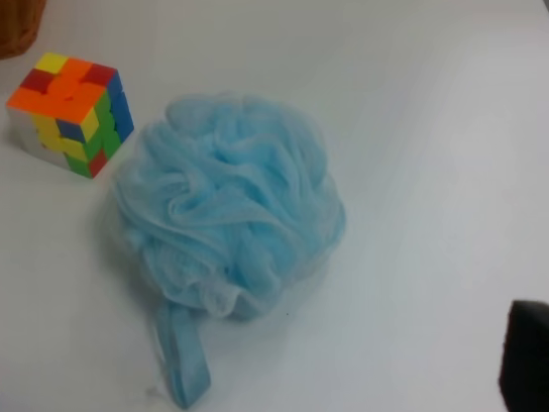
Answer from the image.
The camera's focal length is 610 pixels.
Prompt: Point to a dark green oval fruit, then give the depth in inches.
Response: I can't find the dark green oval fruit in this picture.

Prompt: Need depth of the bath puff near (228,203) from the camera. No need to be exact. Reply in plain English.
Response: 11 inches or so.

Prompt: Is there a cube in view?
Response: yes

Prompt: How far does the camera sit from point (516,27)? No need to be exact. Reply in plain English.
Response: It's roughly 19 inches from the lens.

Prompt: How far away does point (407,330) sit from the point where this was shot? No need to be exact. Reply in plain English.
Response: About 13 inches from the camera.

